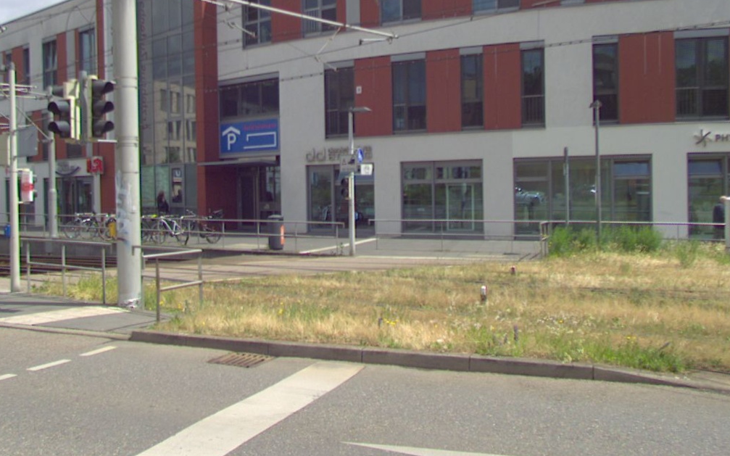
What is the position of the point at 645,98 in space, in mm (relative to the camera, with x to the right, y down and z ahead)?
(9066, -4158, 24921)

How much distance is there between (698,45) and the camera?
81.4ft

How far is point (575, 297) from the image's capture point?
438 inches

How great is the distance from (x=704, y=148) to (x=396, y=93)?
10179mm

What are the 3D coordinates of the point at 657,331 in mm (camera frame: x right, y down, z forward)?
(3276, 1135, 8801)

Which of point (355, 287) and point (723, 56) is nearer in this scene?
point (355, 287)

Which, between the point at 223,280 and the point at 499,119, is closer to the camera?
the point at 223,280

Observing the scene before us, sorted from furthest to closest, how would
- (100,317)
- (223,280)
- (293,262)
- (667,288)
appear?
1. (293,262)
2. (223,280)
3. (667,288)
4. (100,317)

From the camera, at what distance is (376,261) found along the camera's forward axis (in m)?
19.6

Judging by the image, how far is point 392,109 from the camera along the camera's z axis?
89.2 ft

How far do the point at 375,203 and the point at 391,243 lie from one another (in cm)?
262

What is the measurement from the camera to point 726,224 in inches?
852

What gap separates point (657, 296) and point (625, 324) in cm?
272

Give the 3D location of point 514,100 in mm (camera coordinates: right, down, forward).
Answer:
(5090, -4316, 25728)

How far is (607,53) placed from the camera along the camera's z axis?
82.8ft

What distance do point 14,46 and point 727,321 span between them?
42.6 meters

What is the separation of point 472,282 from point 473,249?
9890 millimetres

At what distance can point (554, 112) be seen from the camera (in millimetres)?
25464

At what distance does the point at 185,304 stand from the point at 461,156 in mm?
17364

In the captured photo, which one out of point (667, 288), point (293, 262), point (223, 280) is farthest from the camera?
point (293, 262)

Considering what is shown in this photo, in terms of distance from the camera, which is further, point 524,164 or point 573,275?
point 524,164

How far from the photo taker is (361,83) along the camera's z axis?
27.6m

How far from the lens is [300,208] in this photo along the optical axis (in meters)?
29.0
